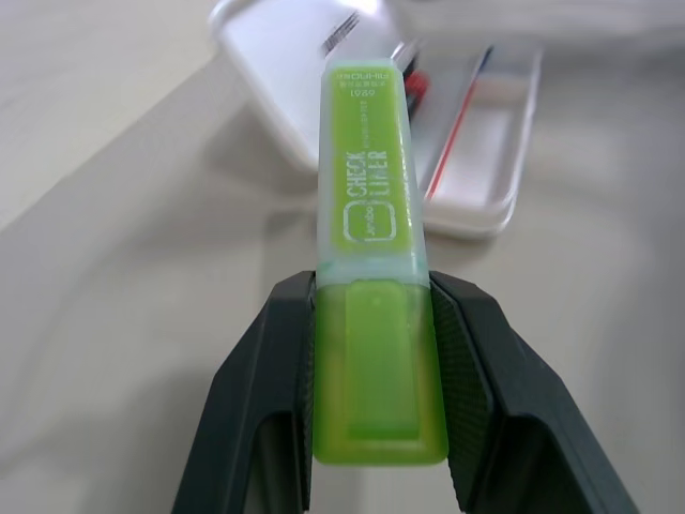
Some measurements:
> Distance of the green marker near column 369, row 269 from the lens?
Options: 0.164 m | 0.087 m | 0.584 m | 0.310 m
0.087 m
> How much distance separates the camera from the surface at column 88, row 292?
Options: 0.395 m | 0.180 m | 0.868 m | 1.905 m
0.180 m
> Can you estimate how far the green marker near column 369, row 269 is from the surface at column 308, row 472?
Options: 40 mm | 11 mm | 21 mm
40 mm
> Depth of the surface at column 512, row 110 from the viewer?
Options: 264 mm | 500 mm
264 mm
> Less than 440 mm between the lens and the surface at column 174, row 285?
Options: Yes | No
Yes
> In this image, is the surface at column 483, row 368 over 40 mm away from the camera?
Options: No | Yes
Yes
